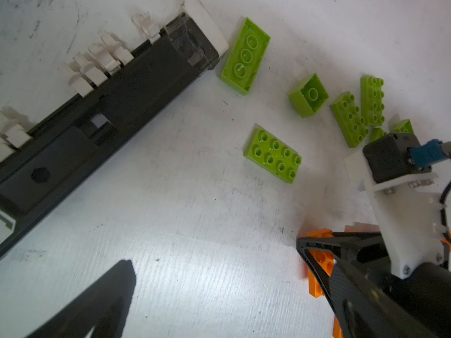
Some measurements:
Input: How far forward until the jaws are level with the lime brick at (267, 152)?
a. 0.083 m b. 0.126 m c. 0.189 m
Output: b
Input: pointing line of jaws within 0.02 m of the lime brick at (267, 152)
a. Yes b. No
Output: b
